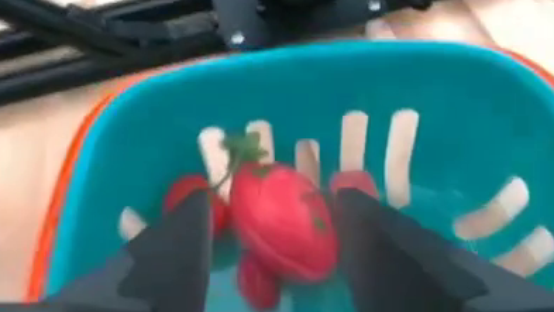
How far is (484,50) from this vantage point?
0.215 meters

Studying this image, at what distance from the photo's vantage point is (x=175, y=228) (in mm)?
81

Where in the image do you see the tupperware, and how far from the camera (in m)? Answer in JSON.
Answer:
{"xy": [495, 108], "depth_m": 0.223}

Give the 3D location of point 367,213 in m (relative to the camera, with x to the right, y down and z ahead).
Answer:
(0.017, 0.011, 0.092)

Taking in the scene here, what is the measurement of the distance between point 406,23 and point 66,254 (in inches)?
11.70

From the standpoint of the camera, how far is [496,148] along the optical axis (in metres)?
0.232

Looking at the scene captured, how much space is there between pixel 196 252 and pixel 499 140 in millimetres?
192

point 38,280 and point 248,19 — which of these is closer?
point 38,280

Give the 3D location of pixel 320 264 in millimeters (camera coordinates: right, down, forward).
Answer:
(21, 52, 229)

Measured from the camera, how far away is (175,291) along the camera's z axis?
6.6 centimetres

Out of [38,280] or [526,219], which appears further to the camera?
[526,219]

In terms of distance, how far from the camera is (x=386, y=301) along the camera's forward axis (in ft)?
0.272

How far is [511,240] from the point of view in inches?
9.25

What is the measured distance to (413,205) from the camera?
267mm

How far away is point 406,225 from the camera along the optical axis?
3.42 inches

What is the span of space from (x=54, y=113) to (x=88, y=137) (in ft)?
0.514

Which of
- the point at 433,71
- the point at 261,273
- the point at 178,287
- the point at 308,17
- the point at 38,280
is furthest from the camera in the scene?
the point at 308,17

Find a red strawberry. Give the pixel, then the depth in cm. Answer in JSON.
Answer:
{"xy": [282, 218], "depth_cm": 23.2}

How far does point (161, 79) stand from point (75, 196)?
68 mm
